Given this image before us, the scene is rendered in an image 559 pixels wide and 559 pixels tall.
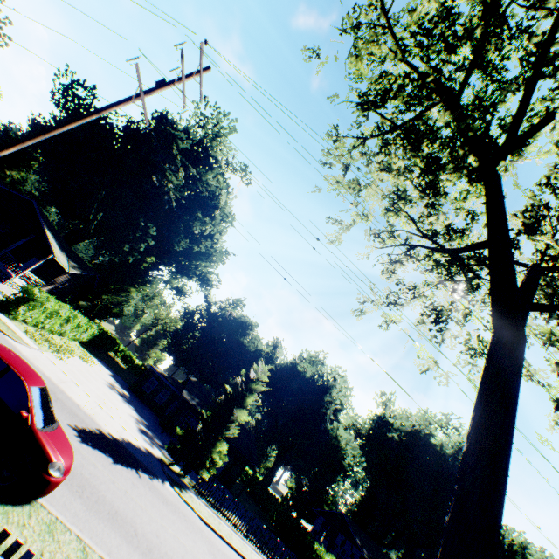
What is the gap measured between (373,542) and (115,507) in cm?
4600

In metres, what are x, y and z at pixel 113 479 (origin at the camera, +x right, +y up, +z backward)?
(-6.21, -7.49, -10.44)

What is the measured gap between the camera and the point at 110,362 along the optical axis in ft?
129

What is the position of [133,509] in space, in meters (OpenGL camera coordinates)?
(-5.12, -8.06, -9.79)

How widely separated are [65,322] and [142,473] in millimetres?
17828

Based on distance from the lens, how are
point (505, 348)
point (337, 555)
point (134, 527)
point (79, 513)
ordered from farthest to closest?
point (337, 555), point (134, 527), point (79, 513), point (505, 348)

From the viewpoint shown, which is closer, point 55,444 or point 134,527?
point 55,444

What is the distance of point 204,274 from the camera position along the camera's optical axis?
5197 centimetres

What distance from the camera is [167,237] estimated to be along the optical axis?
40531 millimetres

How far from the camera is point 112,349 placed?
165 ft

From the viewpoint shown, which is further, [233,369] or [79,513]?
[233,369]

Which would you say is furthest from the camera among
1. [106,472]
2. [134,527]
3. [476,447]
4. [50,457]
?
[106,472]

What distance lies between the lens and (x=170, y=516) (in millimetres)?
11836

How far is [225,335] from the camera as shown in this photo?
193ft

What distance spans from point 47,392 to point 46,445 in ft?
5.56

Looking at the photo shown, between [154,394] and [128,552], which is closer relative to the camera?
[128,552]

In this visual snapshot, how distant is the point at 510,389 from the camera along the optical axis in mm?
4559

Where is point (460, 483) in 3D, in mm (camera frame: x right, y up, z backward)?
(2582, -2906, -3982)

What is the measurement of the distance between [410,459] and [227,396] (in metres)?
57.4

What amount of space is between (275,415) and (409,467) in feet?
120

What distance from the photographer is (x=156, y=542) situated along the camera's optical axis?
9.21 metres

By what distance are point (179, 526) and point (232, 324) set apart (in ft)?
147

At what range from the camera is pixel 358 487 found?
250 ft
